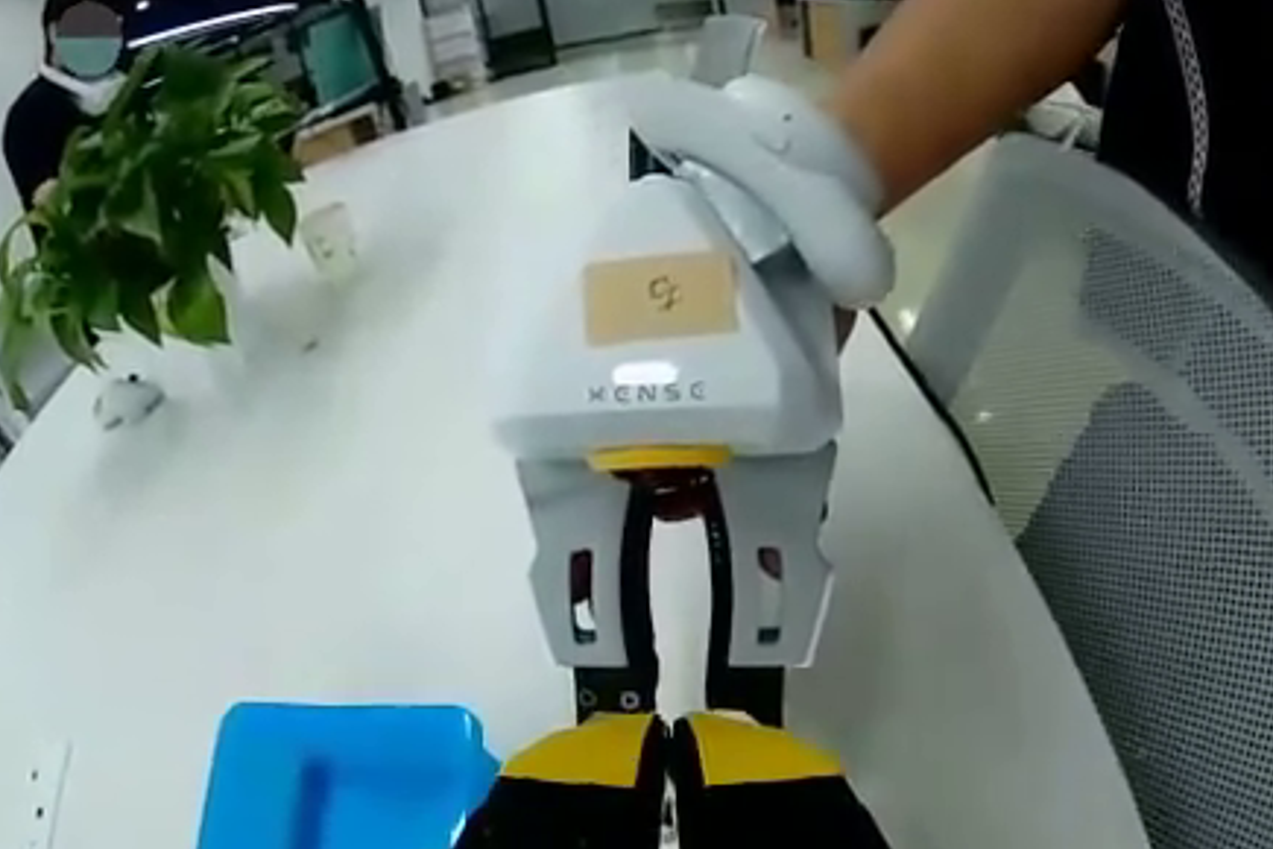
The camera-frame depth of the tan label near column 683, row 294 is 10.0 cm.
